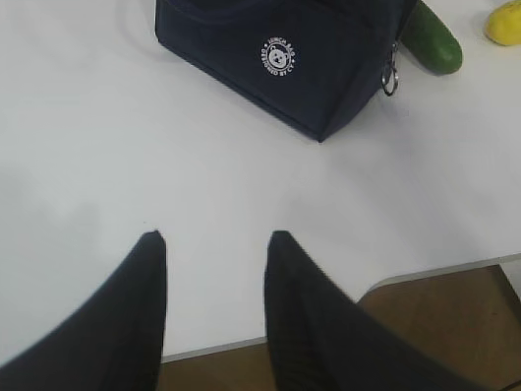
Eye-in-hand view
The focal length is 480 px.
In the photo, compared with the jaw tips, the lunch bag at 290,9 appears higher.
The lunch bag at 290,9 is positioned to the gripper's right.
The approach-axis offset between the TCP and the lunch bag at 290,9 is 28.5 cm.
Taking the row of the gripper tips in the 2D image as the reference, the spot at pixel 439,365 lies below it.
